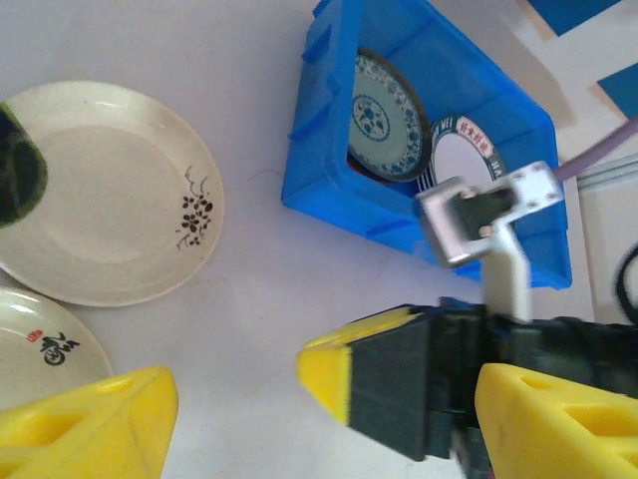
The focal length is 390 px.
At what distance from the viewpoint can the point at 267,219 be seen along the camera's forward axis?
33.9cm

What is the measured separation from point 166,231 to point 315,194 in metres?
0.116

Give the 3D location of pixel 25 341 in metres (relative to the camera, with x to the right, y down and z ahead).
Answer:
(-0.167, 0.058, 0.220)

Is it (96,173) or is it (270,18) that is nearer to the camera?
(96,173)

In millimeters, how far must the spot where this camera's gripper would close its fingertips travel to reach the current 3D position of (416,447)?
94

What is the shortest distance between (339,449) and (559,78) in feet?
2.037

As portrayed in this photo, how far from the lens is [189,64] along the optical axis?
0.326 metres

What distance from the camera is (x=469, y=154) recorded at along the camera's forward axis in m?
0.510

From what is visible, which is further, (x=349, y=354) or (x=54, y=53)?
(x=54, y=53)

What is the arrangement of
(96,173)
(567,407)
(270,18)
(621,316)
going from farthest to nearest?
(621,316) → (270,18) → (96,173) → (567,407)

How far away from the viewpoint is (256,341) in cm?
30.8

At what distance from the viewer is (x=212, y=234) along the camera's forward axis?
289 mm

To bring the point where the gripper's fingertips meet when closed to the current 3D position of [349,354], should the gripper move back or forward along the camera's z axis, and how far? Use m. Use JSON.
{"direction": "forward", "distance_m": 0.075}

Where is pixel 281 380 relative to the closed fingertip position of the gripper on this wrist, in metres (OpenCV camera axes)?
(-0.032, 0.078, 0.219)

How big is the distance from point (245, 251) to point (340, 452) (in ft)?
0.617

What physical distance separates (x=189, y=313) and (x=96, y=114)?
0.155 metres

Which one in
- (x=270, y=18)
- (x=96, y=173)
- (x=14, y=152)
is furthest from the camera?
(x=270, y=18)

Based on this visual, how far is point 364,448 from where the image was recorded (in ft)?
1.135

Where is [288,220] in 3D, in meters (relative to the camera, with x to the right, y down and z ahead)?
(-0.028, -0.017, 0.352)

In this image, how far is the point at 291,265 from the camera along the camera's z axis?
34.3cm

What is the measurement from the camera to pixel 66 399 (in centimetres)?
7.4

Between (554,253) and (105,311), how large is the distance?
0.478 m

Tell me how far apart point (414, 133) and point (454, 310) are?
307 millimetres

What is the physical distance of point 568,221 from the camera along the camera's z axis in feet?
2.438

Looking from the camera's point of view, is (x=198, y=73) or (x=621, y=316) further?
(x=621, y=316)

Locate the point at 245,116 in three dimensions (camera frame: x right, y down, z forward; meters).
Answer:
(-0.066, -0.109, 0.348)

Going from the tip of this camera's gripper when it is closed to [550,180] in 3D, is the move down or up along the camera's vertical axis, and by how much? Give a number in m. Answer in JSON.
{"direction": "up", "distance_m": 0.060}
